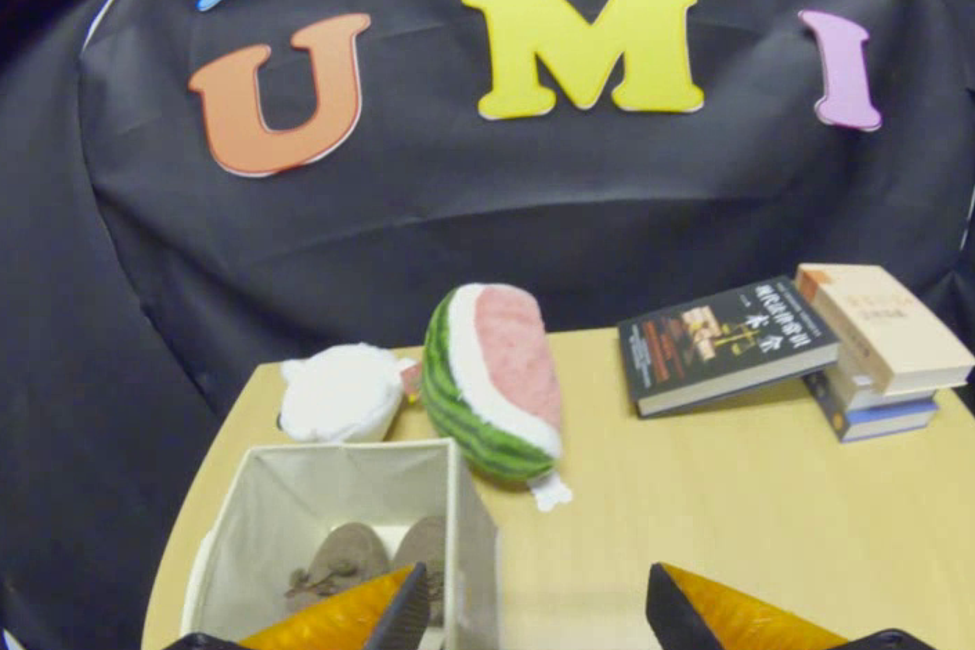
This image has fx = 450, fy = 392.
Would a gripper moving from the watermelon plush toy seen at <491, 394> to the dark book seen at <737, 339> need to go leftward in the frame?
no
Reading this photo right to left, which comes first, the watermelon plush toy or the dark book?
the dark book
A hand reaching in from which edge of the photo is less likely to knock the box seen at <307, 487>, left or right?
right
